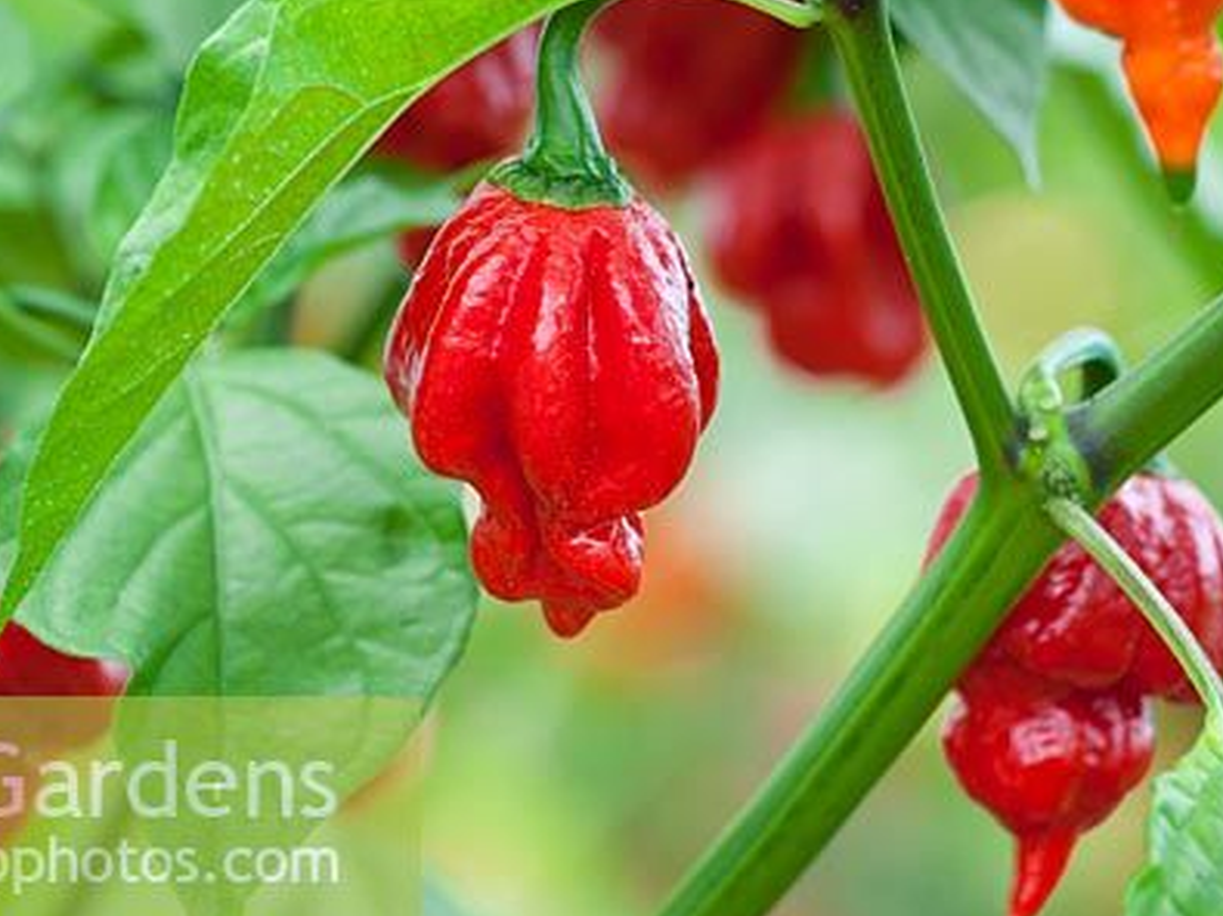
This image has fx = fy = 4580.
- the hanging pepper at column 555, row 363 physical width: 0.037 metres
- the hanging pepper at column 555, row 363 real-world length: 0.068 metres
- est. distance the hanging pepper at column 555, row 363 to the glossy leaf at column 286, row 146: 0.053 metres
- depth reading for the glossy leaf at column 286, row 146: 0.463 metres
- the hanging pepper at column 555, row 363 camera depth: 0.503 metres
